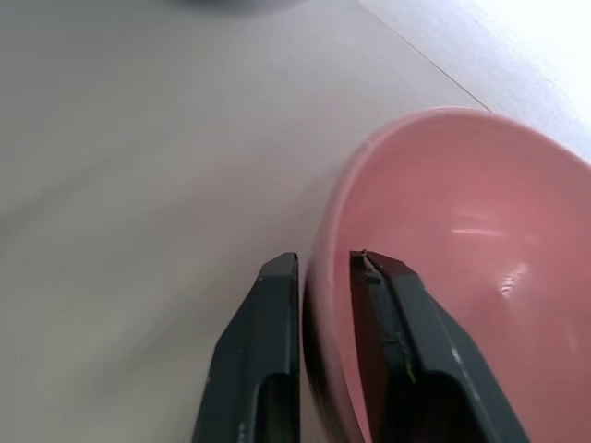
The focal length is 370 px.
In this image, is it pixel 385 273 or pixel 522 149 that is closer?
pixel 385 273

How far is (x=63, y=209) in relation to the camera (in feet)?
0.382

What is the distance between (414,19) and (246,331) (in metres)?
0.241

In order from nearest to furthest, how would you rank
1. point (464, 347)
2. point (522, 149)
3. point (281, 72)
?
point (464, 347) < point (522, 149) < point (281, 72)

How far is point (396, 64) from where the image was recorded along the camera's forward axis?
0.208 meters

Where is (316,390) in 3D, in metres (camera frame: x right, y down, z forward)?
(0.006, 0.037, 0.079)

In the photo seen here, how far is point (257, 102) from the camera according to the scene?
0.160 meters

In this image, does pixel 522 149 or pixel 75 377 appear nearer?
pixel 75 377

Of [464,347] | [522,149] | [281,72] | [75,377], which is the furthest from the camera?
[281,72]

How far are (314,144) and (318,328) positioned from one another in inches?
3.97

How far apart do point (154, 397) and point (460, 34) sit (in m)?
0.273

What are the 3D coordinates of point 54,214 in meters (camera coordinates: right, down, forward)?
(-0.075, -0.002, 0.115)

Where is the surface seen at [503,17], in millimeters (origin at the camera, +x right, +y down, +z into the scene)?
(162, -156, 273)

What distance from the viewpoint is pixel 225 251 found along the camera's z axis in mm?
126

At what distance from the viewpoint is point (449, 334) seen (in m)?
0.062

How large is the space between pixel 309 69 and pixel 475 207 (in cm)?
10.2

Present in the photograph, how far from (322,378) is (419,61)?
20.5cm

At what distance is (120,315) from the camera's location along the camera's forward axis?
108mm

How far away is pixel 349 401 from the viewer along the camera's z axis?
71mm

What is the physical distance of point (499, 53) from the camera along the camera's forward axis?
0.249m

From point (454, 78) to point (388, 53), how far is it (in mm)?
47

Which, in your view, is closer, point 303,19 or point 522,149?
point 522,149

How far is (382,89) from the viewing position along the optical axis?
0.637ft
